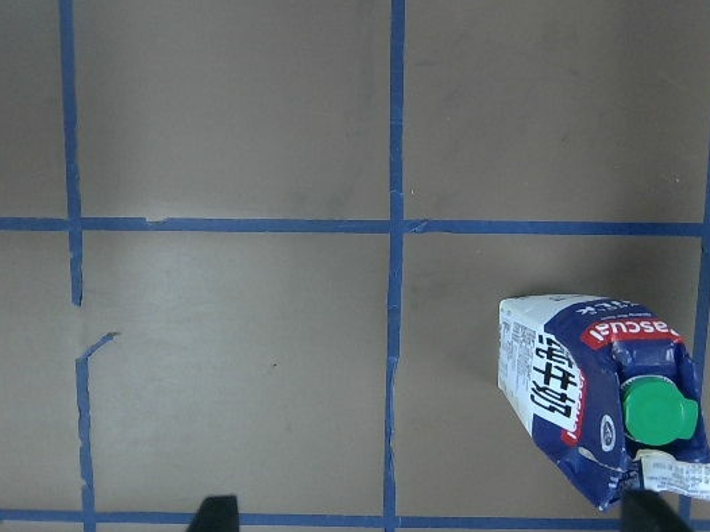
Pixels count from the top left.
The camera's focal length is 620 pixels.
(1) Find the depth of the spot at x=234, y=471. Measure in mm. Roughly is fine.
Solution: approximately 508 millimetres
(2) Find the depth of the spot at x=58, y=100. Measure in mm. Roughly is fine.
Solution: approximately 480 millimetres
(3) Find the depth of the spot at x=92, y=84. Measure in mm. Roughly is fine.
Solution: approximately 477 millimetres
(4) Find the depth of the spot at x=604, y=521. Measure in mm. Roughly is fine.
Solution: approximately 497 millimetres
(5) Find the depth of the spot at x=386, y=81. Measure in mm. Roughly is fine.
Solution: approximately 465 millimetres
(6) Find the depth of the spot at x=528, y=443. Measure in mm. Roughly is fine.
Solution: approximately 493 millimetres
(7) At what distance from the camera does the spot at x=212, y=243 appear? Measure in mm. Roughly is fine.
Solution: approximately 487 millimetres
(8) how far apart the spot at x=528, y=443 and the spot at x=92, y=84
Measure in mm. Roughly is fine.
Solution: approximately 435 millimetres
